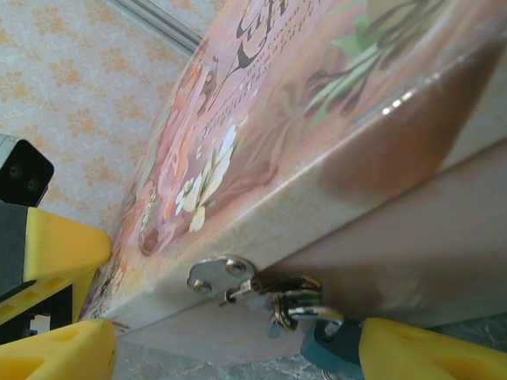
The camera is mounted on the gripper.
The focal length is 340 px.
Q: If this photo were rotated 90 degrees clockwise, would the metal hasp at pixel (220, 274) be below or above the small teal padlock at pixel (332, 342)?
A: above
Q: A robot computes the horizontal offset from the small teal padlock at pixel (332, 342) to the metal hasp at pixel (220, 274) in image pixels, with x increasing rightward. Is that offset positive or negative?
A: negative
